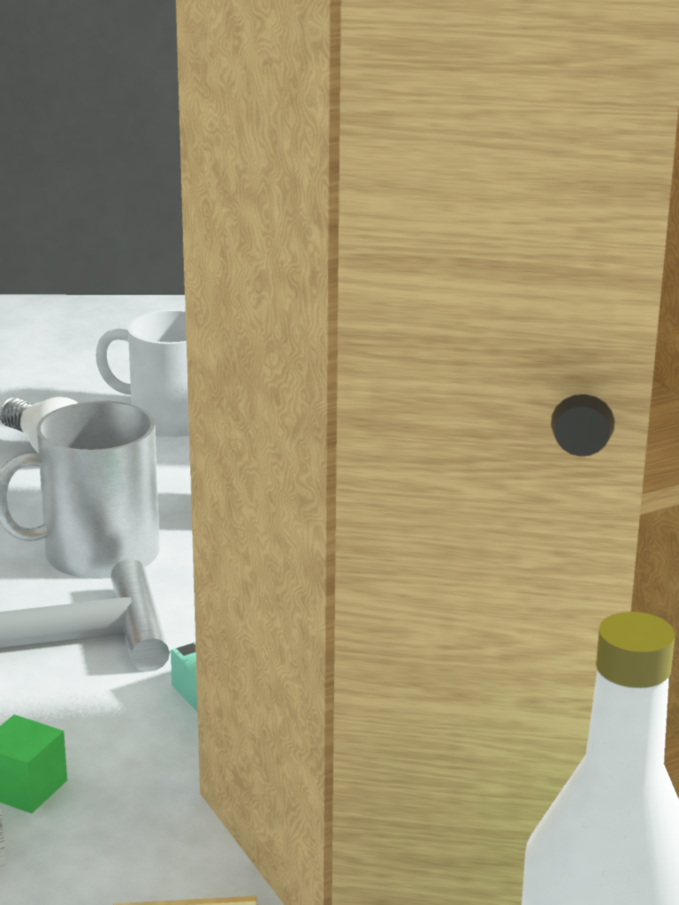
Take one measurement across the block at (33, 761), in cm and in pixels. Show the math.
Real size ≈ 5.5 cm
Endpoints: (33, 720), (33, 811)
Apparent size = 811 − 720 = 91 px
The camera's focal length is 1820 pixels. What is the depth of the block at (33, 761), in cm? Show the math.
Distance from the camera = focal length × real size / apparent size = 1820 × 5.5 / 91 = 110.0 cm
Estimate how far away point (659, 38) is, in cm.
73.5
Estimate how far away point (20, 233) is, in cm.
182.7
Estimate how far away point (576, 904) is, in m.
0.748
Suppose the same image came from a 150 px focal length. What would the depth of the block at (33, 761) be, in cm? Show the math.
Distance from the camera = focal length × real size / apparent size = 150 × 5.5 / 91 = 9.1 cm
